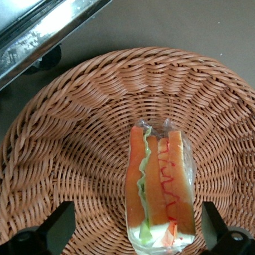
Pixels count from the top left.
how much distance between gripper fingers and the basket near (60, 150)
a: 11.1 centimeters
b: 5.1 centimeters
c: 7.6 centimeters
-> a: 11.1 centimeters
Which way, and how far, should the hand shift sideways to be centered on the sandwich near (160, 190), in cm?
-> 1.5 centimeters to the right.
